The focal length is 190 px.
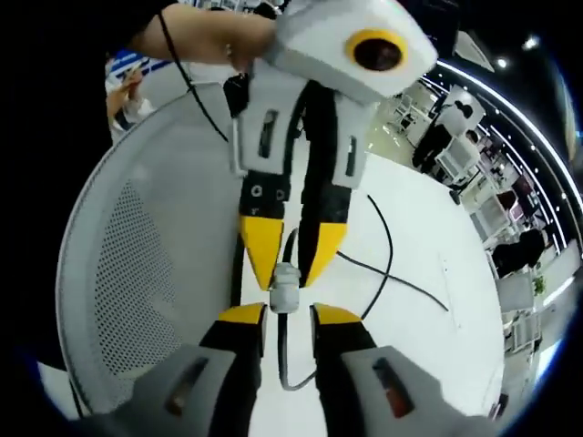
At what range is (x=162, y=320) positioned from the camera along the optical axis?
161mm

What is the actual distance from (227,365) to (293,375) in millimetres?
261

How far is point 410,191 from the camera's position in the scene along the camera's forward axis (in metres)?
0.631

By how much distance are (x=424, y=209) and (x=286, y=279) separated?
696 mm

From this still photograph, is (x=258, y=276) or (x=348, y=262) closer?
(x=258, y=276)

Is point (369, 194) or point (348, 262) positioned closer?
point (348, 262)

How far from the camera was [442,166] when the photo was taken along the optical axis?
6.759 ft

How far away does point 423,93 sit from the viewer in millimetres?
3414

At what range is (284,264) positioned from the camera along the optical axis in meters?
0.116

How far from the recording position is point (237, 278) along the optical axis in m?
0.312

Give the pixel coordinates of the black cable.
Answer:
(283, 350)

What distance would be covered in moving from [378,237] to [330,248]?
0.381 meters

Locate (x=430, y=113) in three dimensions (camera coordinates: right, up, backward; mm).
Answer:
(3670, 2828, -3463)

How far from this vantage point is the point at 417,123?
10.228ft

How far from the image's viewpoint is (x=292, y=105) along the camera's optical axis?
0.280 ft

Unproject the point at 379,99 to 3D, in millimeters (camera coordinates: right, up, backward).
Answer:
(53, 72, -89)

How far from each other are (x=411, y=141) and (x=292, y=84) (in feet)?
15.001

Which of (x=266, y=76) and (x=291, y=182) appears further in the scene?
(x=291, y=182)
